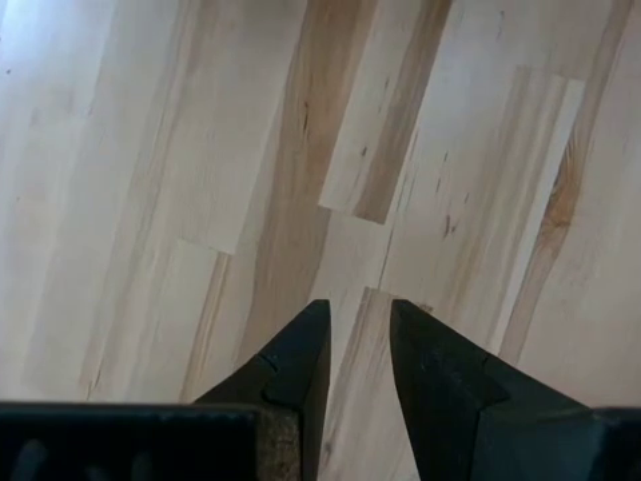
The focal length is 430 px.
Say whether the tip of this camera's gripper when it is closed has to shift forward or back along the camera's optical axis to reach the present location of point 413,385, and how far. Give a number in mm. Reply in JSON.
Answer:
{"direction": "back", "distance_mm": 23}

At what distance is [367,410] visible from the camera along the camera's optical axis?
0.27 m

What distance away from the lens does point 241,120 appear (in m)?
0.28

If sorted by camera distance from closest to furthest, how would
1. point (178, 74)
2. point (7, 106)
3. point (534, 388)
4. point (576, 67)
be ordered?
point (534, 388) < point (576, 67) < point (178, 74) < point (7, 106)

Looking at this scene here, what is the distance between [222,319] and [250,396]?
237mm

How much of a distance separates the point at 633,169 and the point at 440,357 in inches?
9.40

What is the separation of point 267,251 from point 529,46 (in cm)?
20.1

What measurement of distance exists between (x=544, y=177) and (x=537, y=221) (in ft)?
0.09

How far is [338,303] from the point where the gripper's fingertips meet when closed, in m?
0.17

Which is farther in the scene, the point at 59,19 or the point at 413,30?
the point at 59,19

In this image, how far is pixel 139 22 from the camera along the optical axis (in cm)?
29.8

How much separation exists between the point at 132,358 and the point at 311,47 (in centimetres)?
24.2

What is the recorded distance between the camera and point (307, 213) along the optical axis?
0.911 feet

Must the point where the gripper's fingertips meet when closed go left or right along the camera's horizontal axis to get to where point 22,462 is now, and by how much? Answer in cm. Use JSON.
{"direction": "left", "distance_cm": 3.7}

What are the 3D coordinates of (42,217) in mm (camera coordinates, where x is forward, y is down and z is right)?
(314, -17, -202)

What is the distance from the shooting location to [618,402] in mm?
245

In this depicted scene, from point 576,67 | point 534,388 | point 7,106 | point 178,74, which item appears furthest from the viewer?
point 7,106

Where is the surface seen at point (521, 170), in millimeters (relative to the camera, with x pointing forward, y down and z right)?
(254, -41, 119)

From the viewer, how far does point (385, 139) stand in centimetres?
26.8

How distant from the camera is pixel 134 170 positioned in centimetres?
30.0

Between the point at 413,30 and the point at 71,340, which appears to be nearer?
the point at 413,30

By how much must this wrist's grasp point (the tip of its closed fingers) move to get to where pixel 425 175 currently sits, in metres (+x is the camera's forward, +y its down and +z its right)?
(0.155, -0.060, 0.053)

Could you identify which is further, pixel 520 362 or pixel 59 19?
pixel 59 19

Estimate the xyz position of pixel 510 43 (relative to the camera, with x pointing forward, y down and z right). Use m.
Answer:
(0.254, -0.117, 0.113)

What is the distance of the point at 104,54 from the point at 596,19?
0.32 metres

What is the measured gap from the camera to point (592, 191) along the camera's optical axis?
0.809ft

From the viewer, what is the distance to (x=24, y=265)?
12.47 inches
